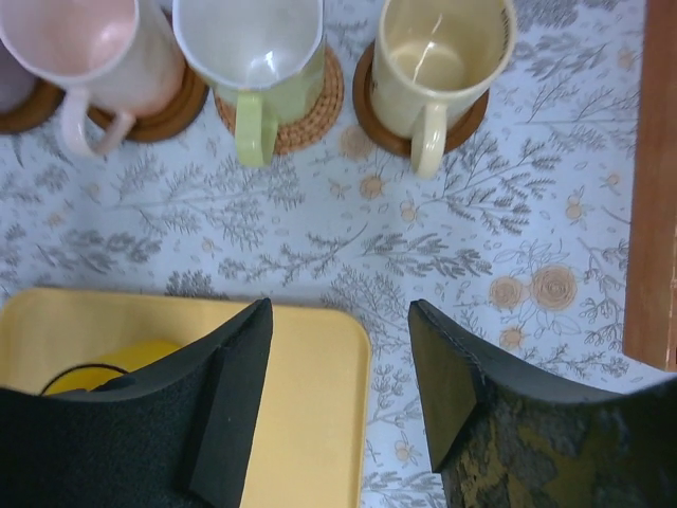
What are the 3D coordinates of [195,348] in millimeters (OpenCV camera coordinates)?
(-35, 22, 99)

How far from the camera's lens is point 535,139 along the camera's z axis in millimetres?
342

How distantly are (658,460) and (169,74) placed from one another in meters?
0.344

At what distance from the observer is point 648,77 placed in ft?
1.087

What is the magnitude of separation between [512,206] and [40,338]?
0.411m

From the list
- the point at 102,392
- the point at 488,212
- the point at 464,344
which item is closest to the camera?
the point at 102,392

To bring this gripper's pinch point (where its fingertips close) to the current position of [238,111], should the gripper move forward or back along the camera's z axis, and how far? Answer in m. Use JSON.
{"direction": "forward", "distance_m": 0.088}

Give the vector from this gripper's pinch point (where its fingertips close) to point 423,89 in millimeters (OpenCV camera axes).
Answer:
(48, -116, 89)

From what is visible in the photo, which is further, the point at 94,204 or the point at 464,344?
the point at 94,204

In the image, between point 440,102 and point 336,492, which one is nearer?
point 440,102

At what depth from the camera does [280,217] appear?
1.132 ft

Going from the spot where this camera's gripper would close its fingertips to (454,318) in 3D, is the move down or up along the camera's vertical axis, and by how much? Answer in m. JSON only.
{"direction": "down", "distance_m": 0.031}

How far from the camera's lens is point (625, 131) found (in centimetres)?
34.1

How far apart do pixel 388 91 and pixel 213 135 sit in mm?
157

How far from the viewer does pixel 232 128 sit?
339 millimetres

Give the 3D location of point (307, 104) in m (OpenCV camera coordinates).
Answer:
(-0.025, -0.109, 0.291)

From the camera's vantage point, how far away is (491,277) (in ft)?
1.134

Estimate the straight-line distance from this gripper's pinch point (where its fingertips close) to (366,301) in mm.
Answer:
199

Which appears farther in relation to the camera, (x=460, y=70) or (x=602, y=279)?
(x=602, y=279)

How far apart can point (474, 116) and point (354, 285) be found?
6.54 inches

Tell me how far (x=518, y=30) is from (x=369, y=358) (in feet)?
0.973

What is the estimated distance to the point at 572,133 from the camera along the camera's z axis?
0.342 meters

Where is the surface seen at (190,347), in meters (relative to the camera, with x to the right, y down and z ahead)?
(-0.036, 0.021, 0.099)

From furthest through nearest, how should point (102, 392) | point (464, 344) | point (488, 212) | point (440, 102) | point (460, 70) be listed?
point (488, 212) → point (460, 70) → point (440, 102) → point (464, 344) → point (102, 392)

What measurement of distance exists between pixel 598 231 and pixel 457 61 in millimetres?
182

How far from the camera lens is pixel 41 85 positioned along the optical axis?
1.090ft

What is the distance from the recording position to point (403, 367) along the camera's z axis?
348 mm
